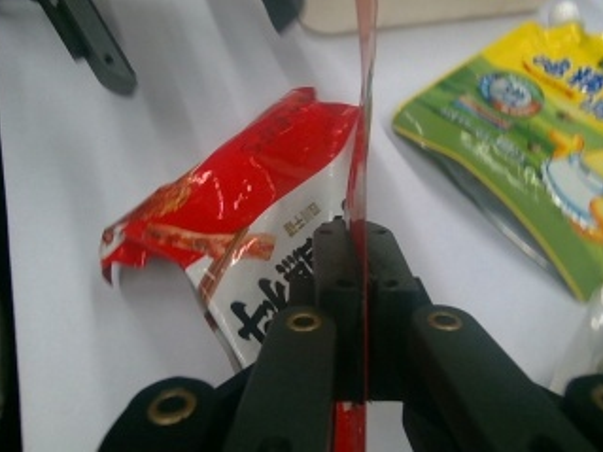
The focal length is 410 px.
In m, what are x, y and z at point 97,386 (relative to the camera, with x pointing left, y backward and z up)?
(0.082, -0.166, -0.064)

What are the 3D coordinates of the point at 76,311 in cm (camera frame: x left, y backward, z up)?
(9.7, -18.0, -3.7)

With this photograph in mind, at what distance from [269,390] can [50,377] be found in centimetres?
15.1

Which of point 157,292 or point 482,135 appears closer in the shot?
point 157,292

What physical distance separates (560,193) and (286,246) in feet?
0.486

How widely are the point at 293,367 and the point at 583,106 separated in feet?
0.901

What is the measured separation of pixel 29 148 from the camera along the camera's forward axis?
0.219m

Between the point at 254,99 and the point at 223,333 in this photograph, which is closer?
the point at 223,333

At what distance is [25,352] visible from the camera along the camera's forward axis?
0.170 meters

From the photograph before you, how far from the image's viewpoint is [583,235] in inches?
7.97

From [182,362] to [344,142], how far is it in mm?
125

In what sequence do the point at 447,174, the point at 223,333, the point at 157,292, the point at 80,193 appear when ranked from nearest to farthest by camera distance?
the point at 223,333
the point at 157,292
the point at 80,193
the point at 447,174

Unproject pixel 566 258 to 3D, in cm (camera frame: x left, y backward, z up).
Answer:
(-13.3, -20.0, -1.6)

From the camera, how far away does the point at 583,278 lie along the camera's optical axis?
20.0cm

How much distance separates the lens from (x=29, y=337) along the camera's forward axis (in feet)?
0.568

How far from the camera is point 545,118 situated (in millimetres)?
241

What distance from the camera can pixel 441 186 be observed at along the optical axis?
0.231 meters

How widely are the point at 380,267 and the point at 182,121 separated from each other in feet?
0.601

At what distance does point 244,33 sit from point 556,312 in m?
0.253

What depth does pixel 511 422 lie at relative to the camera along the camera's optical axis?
48 mm

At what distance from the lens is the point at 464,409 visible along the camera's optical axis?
0.052 meters

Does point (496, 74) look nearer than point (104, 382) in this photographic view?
No

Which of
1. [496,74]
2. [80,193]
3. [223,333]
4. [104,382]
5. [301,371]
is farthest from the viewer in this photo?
[496,74]
